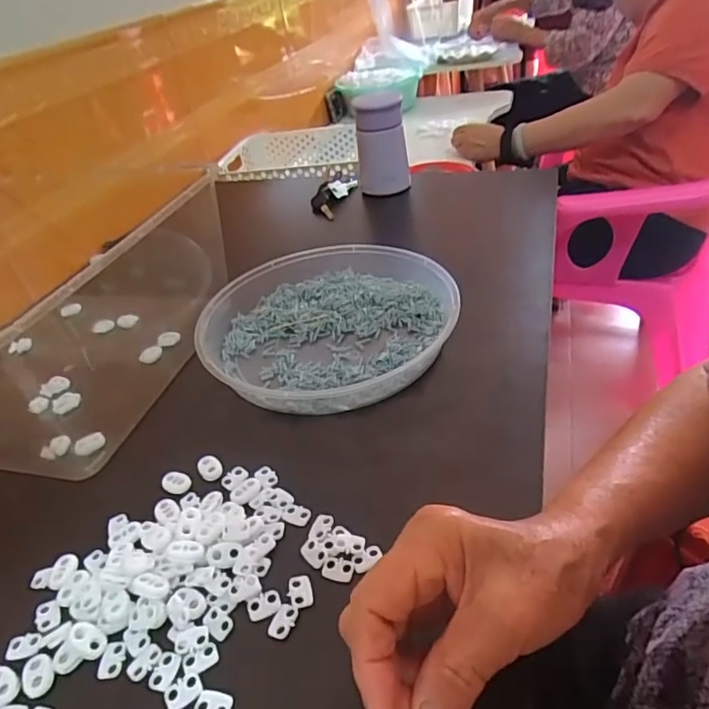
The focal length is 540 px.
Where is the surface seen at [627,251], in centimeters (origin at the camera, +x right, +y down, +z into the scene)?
(53.4, -20.0, 105.5)

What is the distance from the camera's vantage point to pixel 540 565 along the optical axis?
0.731 feet

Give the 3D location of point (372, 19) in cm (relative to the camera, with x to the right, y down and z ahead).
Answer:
(7.2, -135.7, 217.1)

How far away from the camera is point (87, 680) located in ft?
0.961

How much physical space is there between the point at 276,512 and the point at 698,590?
29.5 cm

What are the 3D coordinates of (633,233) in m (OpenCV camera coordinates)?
(0.522, -0.227, 1.011)

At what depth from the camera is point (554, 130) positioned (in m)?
1.034

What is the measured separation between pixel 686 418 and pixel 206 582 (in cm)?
30.0

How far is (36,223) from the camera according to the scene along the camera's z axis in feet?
2.218

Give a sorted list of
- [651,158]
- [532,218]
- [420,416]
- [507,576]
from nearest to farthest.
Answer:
[507,576] → [420,416] → [532,218] → [651,158]

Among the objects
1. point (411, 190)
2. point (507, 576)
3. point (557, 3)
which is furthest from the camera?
point (557, 3)

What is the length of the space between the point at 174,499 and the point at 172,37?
2.772 feet

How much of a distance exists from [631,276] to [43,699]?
3.813 ft

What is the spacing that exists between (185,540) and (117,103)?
0.755 metres

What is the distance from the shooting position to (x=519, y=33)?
199.8cm

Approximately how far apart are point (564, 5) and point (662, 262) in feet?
4.952

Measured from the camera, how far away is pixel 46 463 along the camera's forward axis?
0.421m

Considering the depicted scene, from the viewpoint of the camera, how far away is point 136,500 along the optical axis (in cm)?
38.3

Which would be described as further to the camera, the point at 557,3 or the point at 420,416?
the point at 557,3

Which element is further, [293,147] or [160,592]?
[293,147]

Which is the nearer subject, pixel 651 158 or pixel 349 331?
pixel 349 331

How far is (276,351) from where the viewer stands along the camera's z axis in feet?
1.655

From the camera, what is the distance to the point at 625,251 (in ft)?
3.448
